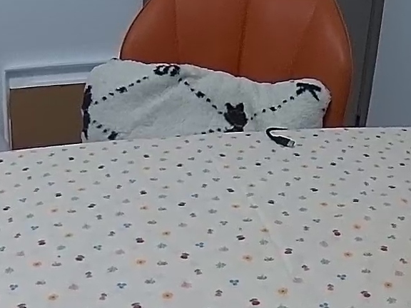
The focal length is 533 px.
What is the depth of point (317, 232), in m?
0.49
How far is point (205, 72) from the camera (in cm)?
100.6
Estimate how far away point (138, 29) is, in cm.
103.1
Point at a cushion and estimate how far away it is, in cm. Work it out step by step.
Pixel: (198, 107)
Opposite edges: (84, 102), (328, 88)
Span in the image = sqrt((328 - 84)^2 + (102 - 88)^2) = 244 px
True span ≈ 47.7 cm
Depth = focal length * true span / span in the image = 533 * 47.7 / 244 = 104.2 cm
